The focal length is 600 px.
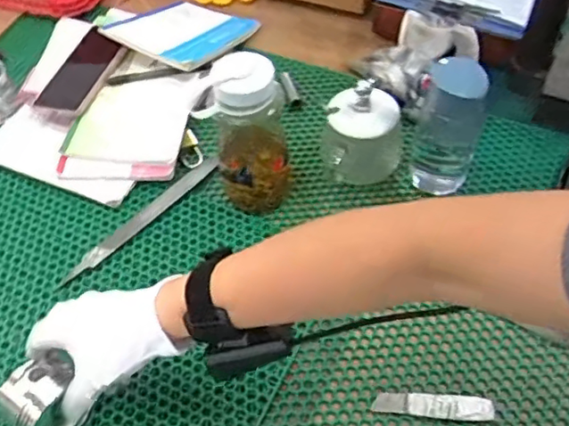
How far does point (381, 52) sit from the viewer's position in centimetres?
79.3

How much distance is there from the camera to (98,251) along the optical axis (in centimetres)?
64.6

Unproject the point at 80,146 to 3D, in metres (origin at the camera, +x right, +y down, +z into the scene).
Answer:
(-0.245, -0.080, 0.716)

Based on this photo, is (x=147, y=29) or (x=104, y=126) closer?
(x=104, y=126)

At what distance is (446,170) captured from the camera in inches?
27.15

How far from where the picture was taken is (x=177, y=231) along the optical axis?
0.67 metres

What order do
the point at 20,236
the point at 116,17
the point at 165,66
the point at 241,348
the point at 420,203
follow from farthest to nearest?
the point at 116,17 > the point at 165,66 > the point at 20,236 > the point at 241,348 > the point at 420,203

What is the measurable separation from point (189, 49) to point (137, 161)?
18.0 cm

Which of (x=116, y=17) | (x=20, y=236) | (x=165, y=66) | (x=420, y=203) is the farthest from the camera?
(x=116, y=17)

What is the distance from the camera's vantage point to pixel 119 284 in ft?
2.06

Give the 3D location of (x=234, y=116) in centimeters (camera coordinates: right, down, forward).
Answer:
(-4.8, -9.3, 57.1)

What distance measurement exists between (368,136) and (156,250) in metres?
0.26

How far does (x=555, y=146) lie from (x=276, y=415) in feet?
1.50

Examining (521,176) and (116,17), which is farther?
(116,17)

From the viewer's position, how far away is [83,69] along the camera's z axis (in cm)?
80.8

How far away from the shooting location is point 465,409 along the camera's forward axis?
0.53m

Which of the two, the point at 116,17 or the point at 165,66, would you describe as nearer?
the point at 165,66

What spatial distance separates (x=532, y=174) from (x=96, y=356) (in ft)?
1.73

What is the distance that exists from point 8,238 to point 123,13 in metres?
0.39

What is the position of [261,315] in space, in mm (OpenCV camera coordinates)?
(-16, 72, 421)

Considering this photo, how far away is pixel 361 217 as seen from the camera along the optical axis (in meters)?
0.38

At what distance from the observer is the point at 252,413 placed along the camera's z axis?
1.780ft

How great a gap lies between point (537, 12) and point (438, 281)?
1.721 ft
